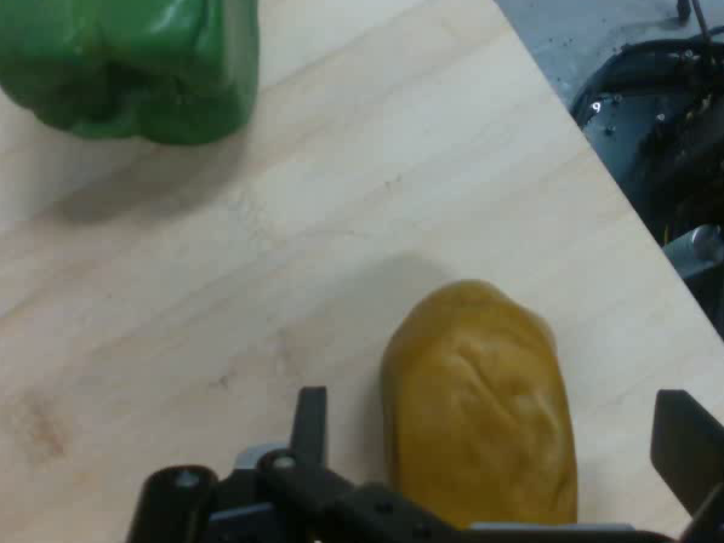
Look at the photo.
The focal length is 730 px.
[request] Find the distance between the brownish-yellow potato at pixel x=479, y=406 and the spot at pixel x=545, y=312. In centimeters, please. No need to be exact. Leave out the unit.
[reply] 7
[request] Tell me which of the brownish-yellow potato at pixel x=479, y=406 and the spot at pixel x=394, y=249 sits nearer to the lens.
[reply] brownish-yellow potato at pixel x=479, y=406
[request] farther from camera: the spot at pixel x=507, y=85 or the spot at pixel x=210, y=33?
[reply] spot at pixel x=507, y=85
[request] what is distance between the spot at pixel x=180, y=43 and the spot at pixel x=47, y=412
In centimeters, please. No need to be exact. Leave out the unit.
[reply] 12
